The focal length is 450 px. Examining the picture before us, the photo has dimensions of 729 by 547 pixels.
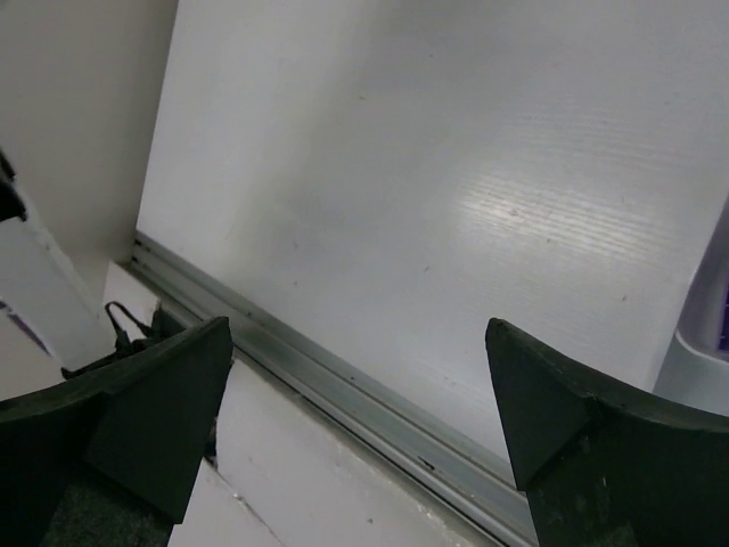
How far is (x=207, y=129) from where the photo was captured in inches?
23.49

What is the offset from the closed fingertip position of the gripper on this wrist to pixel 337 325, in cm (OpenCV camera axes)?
(-2.9, 3.3, 27.9)

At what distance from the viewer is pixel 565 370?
0.317 ft

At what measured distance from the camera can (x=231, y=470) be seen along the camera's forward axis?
1.719ft

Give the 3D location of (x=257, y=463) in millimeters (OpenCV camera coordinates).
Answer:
(-129, 213, 490)

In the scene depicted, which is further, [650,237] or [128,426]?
[650,237]

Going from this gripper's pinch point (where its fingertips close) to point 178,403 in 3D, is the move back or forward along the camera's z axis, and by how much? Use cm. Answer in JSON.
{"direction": "back", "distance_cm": 3.9}

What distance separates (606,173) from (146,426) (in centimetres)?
28.9

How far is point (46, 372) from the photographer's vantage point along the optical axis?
0.74 metres

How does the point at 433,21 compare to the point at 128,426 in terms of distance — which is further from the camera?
the point at 433,21

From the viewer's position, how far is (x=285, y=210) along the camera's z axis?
0.48 meters

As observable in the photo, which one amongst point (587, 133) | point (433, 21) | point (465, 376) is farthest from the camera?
point (433, 21)

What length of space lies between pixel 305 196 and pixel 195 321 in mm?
250

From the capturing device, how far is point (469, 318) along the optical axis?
34.0cm

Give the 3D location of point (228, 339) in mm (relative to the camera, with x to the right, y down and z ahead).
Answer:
(-49, 23, 149)

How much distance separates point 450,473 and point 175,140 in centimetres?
58.0

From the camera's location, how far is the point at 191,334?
122 mm

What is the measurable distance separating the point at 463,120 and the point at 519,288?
14.0 cm

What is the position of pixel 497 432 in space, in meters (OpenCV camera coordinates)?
(0.089, 0.117, 0.322)

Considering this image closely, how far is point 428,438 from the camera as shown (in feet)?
1.21

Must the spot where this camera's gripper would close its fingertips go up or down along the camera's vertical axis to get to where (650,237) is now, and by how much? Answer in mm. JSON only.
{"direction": "up", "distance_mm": 39}

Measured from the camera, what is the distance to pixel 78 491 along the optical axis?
7.4 cm

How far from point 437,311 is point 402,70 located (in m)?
0.21

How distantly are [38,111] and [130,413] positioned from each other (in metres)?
0.74

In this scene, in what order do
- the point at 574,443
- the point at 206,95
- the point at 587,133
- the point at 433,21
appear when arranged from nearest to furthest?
the point at 574,443
the point at 587,133
the point at 433,21
the point at 206,95

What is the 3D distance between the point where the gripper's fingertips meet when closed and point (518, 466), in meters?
0.06

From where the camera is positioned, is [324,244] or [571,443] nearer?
[571,443]
